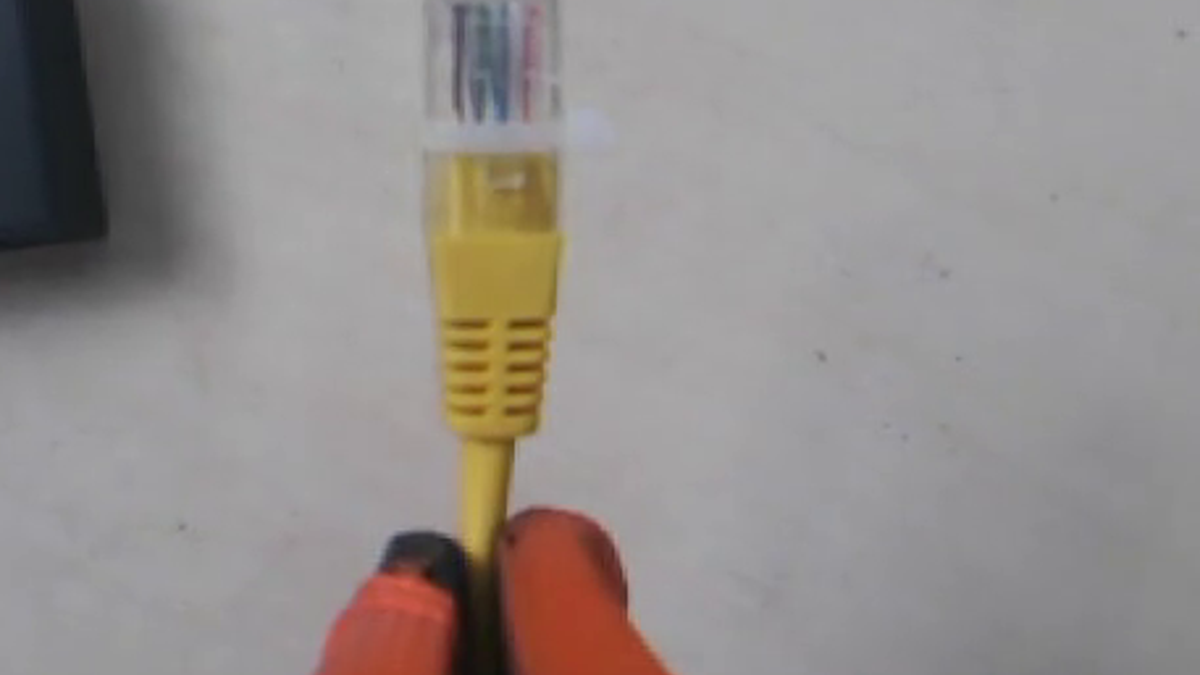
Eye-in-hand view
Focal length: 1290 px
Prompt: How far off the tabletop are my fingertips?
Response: 9.1 centimeters

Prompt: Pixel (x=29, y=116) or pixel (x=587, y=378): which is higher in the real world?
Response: pixel (x=29, y=116)

